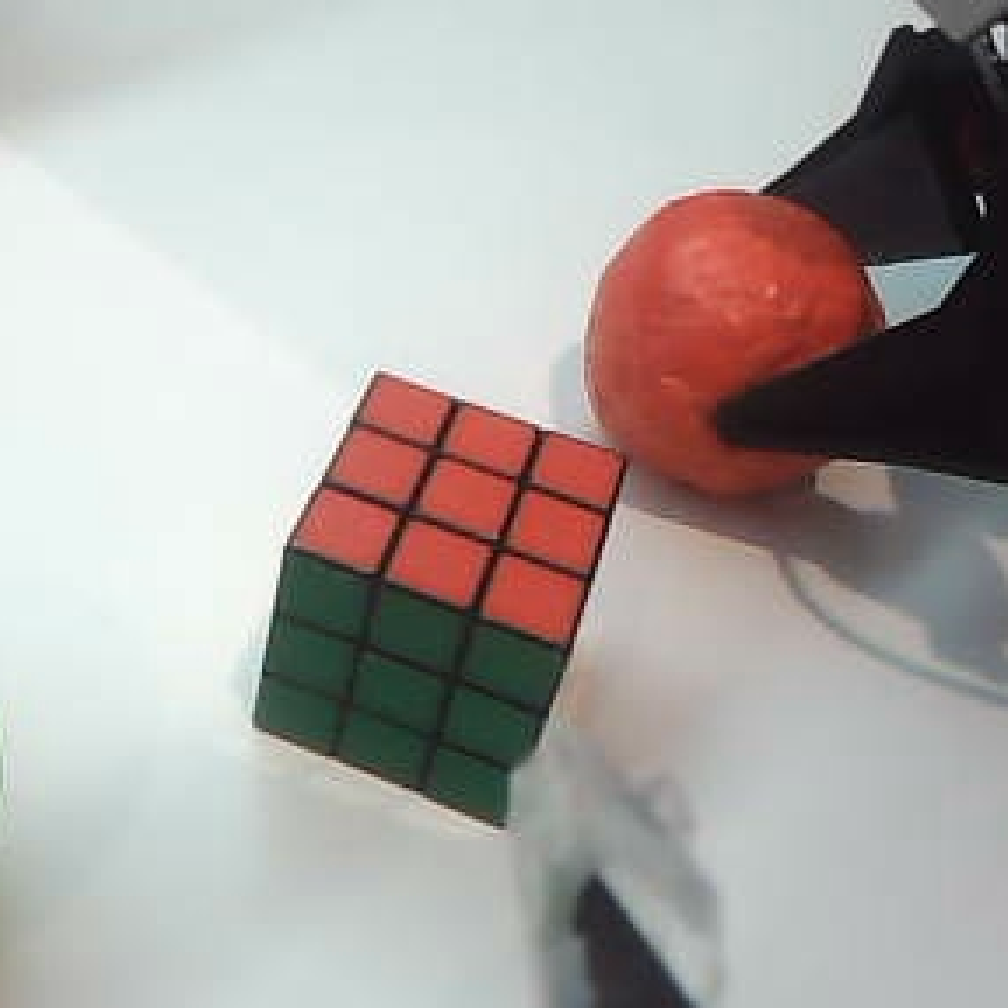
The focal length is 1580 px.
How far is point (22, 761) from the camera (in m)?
0.32
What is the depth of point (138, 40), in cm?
53.8
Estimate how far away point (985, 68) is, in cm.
39.6
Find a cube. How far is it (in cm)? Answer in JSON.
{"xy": [439, 568], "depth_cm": 30.0}
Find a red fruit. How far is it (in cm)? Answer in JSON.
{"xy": [733, 288], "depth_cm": 37.4}
